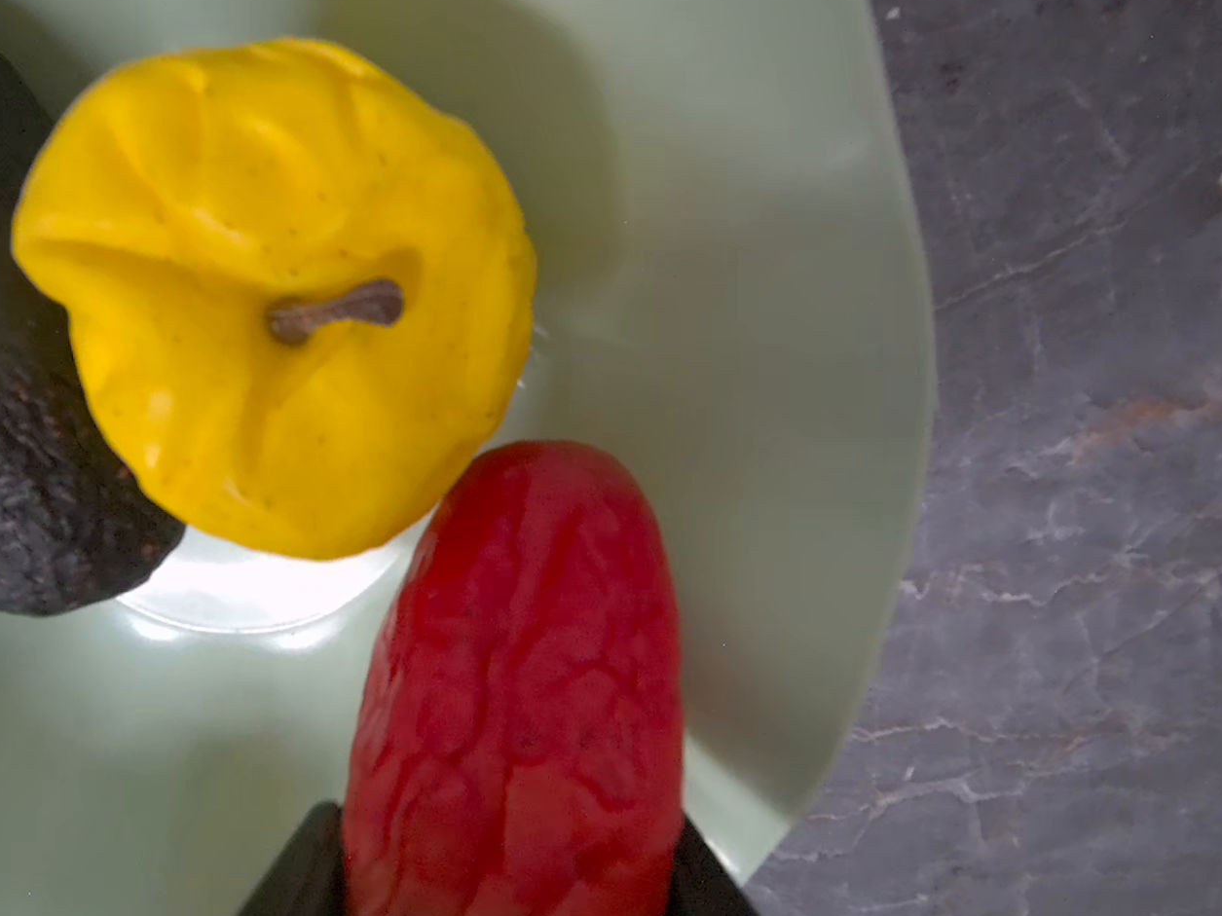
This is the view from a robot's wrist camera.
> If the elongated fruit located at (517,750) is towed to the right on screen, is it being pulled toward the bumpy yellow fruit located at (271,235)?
no
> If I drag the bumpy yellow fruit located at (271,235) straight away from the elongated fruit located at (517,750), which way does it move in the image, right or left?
left
